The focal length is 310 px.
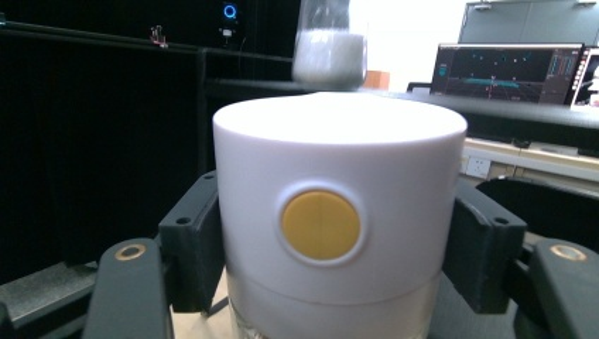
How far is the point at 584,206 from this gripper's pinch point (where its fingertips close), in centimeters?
87.2

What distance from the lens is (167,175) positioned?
1455 millimetres

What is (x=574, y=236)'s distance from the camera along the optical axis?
0.74 meters

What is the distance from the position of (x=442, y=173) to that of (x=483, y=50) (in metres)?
1.79

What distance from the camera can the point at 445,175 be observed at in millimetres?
65

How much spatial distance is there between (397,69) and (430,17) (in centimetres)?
69.0

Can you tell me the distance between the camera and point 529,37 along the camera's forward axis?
2.98m

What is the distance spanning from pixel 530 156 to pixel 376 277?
1495 millimetres

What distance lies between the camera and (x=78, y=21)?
44.11 inches

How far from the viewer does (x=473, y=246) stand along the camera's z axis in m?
0.07

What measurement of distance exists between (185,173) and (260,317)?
155.4 centimetres

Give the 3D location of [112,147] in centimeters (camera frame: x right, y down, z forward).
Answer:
(-75.9, -9.3, 124.8)

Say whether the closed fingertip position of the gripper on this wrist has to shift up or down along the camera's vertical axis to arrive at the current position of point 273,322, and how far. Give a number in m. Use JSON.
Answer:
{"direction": "down", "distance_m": 0.027}

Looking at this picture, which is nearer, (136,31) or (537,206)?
(537,206)

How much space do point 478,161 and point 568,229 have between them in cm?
63.3

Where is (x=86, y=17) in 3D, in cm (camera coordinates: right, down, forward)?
(-78.6, -56.9, 113.4)

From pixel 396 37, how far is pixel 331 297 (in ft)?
14.65

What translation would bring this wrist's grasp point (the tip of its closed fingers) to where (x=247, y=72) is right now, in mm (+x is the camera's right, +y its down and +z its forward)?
(-277, -532, 1533)

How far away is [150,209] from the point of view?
1.43 m

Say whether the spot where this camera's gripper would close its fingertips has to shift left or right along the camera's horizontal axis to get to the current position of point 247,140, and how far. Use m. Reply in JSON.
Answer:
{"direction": "left", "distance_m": 0.019}

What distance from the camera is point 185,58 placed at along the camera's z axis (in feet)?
4.61

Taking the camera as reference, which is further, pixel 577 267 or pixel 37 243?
pixel 37 243

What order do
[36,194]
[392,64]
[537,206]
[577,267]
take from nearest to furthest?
[577,267]
[537,206]
[36,194]
[392,64]

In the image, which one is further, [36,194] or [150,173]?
[150,173]

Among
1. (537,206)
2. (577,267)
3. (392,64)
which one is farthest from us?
(392,64)

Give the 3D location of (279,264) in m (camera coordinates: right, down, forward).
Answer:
(-0.004, 0.020, 0.066)

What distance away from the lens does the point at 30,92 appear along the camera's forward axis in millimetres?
1083
